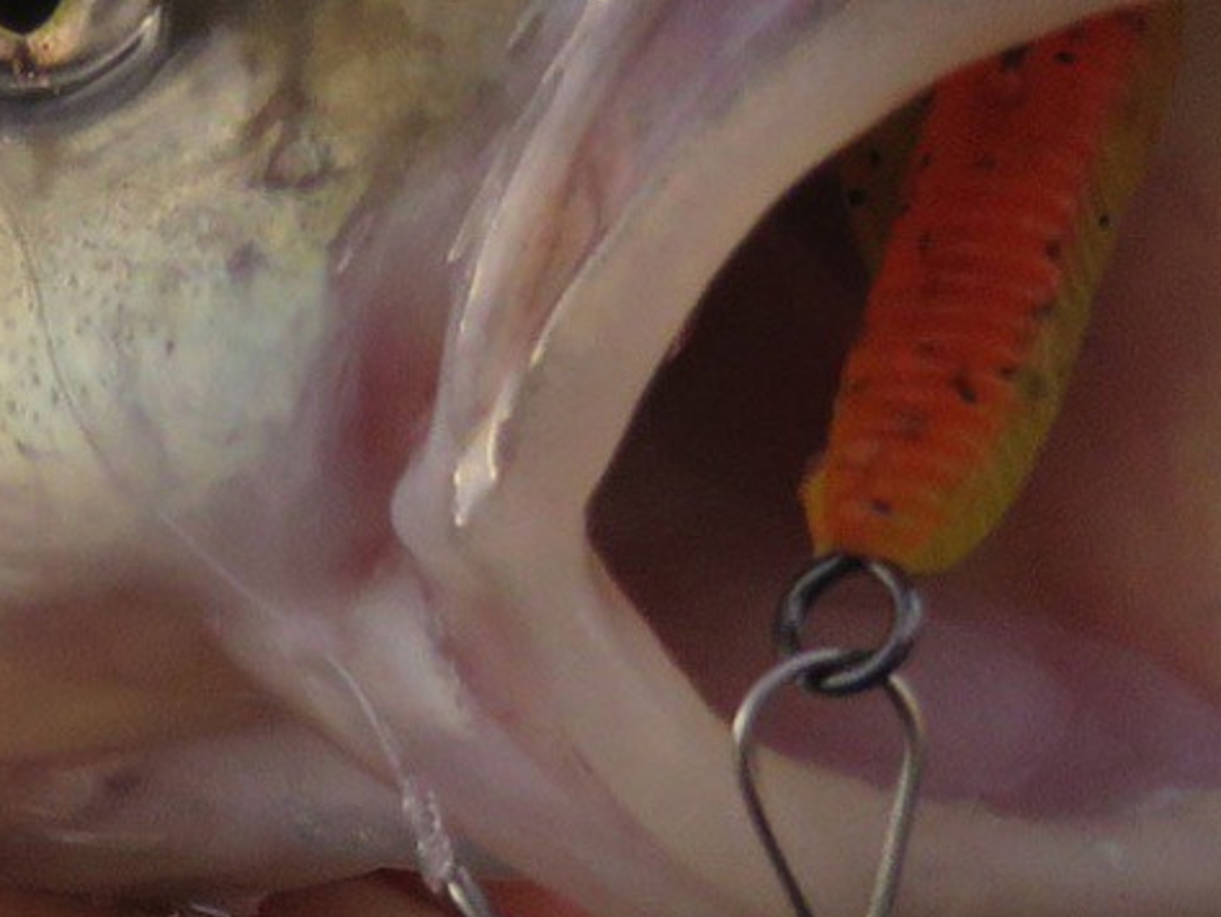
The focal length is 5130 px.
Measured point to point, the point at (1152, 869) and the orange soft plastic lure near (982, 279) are 2 cm apart.
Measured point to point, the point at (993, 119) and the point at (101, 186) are 3 cm apart.
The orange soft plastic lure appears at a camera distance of 17 cm.
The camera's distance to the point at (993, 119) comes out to 17 cm.
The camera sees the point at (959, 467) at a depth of 16 cm.
